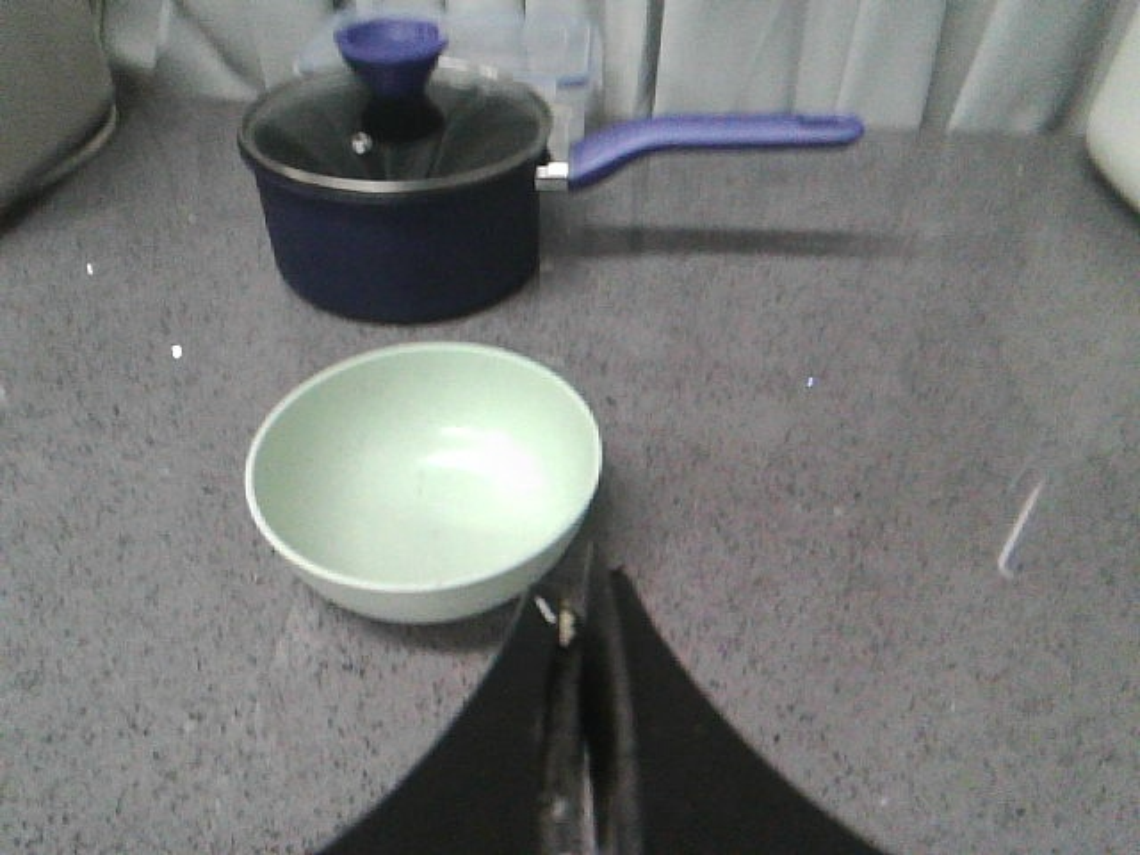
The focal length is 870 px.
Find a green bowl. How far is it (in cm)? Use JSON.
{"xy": [421, 480], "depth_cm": 39.7}
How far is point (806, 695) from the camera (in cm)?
32.6
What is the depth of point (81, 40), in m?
0.61
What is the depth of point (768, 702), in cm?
32.4
